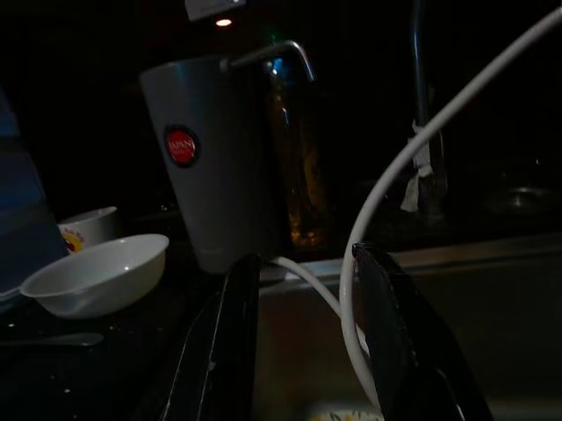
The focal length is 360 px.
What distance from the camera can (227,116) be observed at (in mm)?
387

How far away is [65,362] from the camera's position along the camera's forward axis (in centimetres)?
31.1

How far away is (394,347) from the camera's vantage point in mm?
72

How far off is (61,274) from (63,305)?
0.105m

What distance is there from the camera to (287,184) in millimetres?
451

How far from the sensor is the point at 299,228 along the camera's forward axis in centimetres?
47.1

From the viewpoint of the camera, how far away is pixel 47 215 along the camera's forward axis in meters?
0.553

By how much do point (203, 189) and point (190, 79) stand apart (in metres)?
0.119

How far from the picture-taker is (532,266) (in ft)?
1.241

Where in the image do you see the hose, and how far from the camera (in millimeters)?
(373, 195), 314 millimeters

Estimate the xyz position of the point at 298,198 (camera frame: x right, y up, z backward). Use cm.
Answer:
(2.1, 0.7, -45.5)

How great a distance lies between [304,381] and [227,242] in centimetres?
19.9

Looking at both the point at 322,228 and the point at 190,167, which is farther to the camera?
the point at 322,228

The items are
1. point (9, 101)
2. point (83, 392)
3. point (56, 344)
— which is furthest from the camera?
point (9, 101)

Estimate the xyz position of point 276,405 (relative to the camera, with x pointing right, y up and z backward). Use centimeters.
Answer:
(-0.7, -24.7, -42.5)

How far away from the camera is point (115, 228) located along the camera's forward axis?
0.555 metres

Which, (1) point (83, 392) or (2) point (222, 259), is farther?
(2) point (222, 259)

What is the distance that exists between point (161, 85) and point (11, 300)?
14.05 inches
